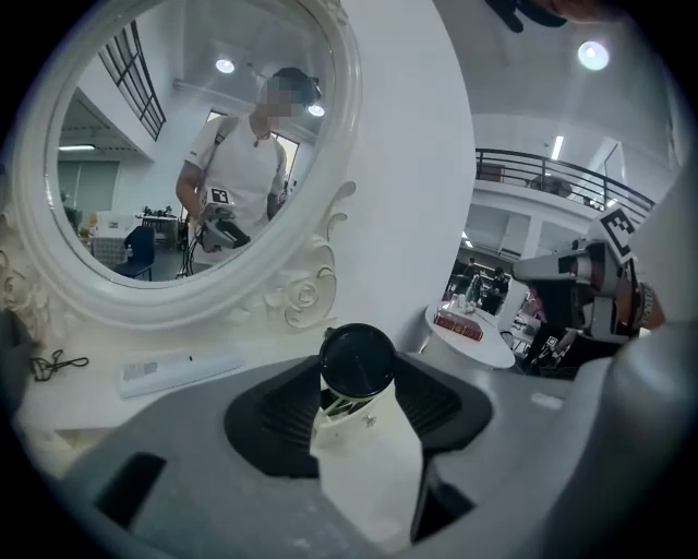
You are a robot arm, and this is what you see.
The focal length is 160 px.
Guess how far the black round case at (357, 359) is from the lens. 0.094 m
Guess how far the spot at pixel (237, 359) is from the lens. 0.203 m
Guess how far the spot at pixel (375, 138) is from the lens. 0.315 m
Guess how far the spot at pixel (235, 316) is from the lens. 0.228 m
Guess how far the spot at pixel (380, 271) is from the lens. 0.535 m
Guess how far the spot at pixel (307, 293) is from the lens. 0.291 m
